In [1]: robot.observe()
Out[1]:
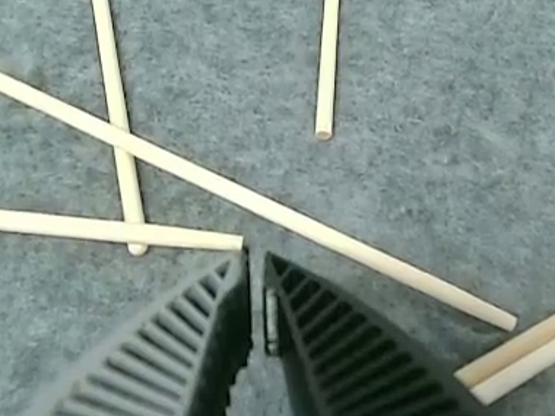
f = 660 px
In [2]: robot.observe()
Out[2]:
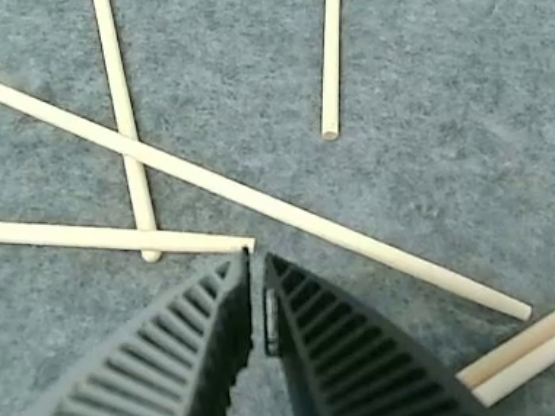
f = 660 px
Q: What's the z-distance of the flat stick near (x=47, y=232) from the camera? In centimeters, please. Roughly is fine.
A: roughly 20cm
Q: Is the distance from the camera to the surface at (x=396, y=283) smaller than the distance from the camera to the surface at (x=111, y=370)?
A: no
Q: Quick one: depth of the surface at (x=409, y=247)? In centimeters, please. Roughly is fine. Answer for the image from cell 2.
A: roughly 20cm
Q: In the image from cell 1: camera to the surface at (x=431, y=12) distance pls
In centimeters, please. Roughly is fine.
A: roughly 25cm
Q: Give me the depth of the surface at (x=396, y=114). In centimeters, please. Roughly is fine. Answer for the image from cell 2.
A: roughly 22cm
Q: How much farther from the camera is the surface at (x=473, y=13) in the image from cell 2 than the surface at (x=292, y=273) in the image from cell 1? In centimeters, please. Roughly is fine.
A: 12cm
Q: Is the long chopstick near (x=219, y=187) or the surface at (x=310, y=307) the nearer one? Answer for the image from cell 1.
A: the surface at (x=310, y=307)
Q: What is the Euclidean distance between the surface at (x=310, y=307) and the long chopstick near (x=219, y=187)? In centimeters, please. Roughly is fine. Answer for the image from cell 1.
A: roughly 9cm
